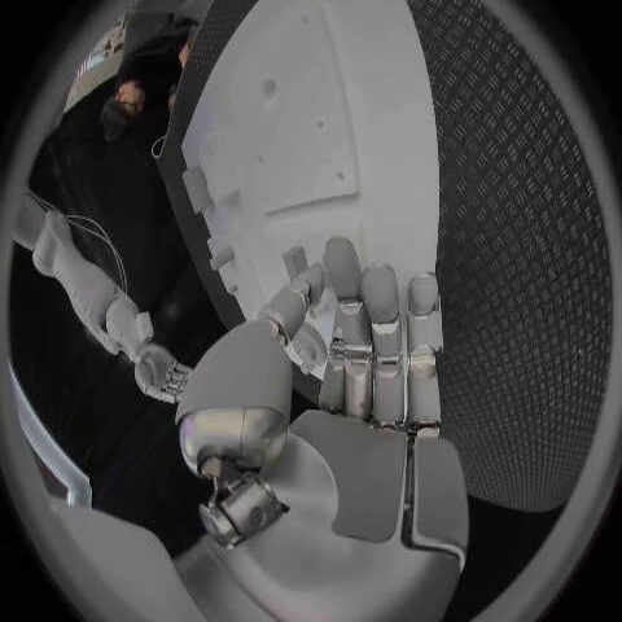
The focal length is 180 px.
Q1. Tell me the distance from the viewpoint to the spot at [301, 375]. Report lengths in millimeters. Roughly is fine. Number only.
A1. 362

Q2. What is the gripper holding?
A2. It doesn't clearly hold anything; its fingers reach over or against a pale panel.

Q3. How much distance separates the camera from the spot at [408, 187]? Report lengths in millimeters. Roughly is fine. Number only.
A3. 87

Q4. Which is closer to where the photo was taken from, the board at [377, 130] or the spot at [454, 318]?
A4. board at [377, 130]

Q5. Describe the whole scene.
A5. A grey robot hand with jointed fingers reaches toward a large pale panel that has small holes and a recessed section. A dark textured surface is on the right, and another robotic arm and hand show on the left against a black area. A person in dark clothing appears at the upper left.

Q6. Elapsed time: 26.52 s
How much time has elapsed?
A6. The elapsed time is 26.52 s.

Q7. Which is closer to where the photo was taken from, the spot at [403, 252] or the spot at [391, 128]?
A7. spot at [391, 128]

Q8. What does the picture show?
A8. A wrist-camera view of a grey robot hand reaching toward a pale panel, with a second robotic arm to the left.

